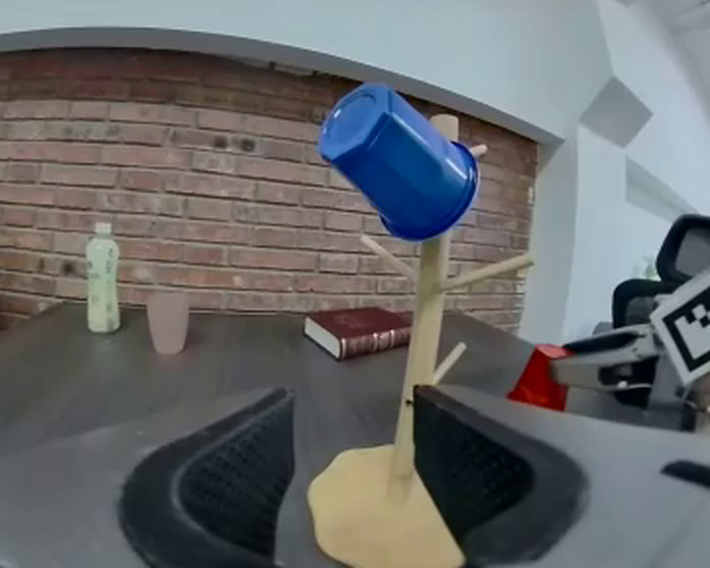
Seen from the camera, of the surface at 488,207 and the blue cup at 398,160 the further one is the surface at 488,207.
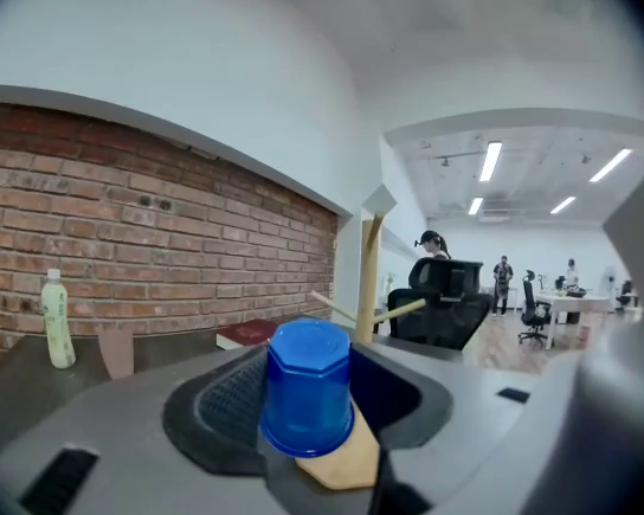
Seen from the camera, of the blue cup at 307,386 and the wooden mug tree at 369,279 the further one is the wooden mug tree.
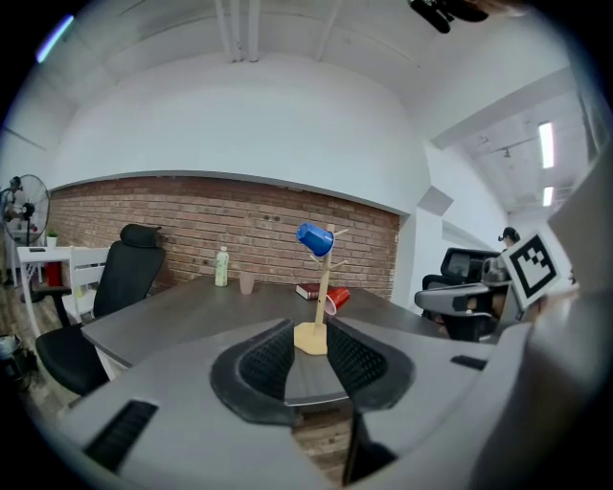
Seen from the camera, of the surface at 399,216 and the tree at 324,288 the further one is the surface at 399,216.
